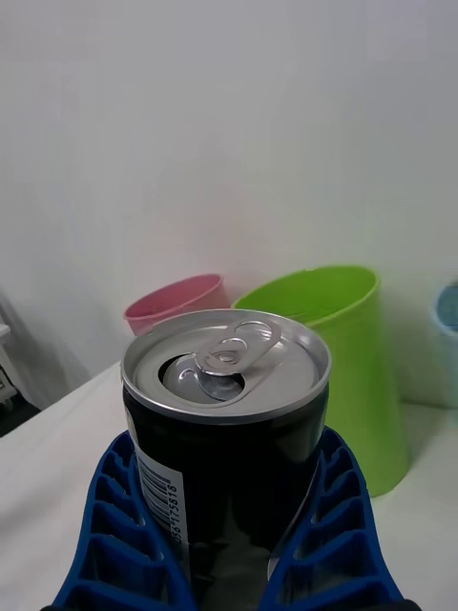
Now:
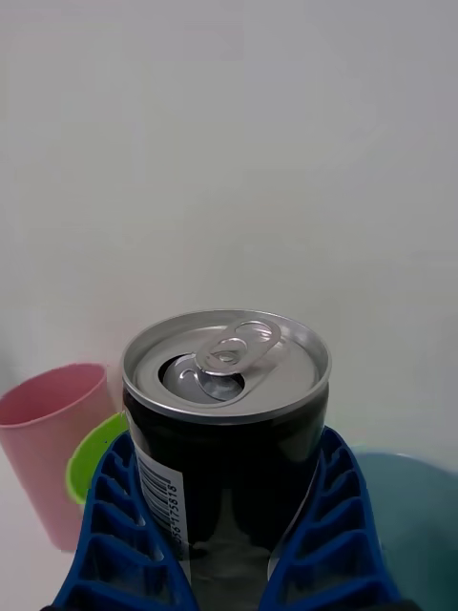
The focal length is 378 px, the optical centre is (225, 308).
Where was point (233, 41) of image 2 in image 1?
out of view
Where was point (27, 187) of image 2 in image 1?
[129, 117]
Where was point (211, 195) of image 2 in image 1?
[334, 58]
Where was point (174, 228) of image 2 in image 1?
[292, 108]
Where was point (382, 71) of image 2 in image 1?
out of view
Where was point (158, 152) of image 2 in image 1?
[275, 31]
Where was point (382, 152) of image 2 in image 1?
out of view
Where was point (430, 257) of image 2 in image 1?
out of view
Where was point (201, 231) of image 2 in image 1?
[323, 101]
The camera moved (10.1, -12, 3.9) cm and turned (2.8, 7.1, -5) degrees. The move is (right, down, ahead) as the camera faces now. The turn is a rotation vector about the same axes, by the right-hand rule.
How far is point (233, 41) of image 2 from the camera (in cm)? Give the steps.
In image 1: out of view, so can't triangulate
Estimated depth ≈ 31.7 cm
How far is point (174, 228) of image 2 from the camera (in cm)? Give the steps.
In image 1: (292, 108)
Lens distortion: small
With the camera's turn undone = (292, 108) rotated by (-2.8, -7.1, 5) degrees = (259, 138)
Parallax in y = 138 − 228 = -90 px
Pixels from centre = 138 − 308 = -170 px
Depth = (focal length × move down − pixels from centre × move ahead) / parallax = (378 × (-12) − (-170) × 3.9) / (-90) = (-4536 − (-663)) / (-90) = -3873 / (-90) = 43.0 cm
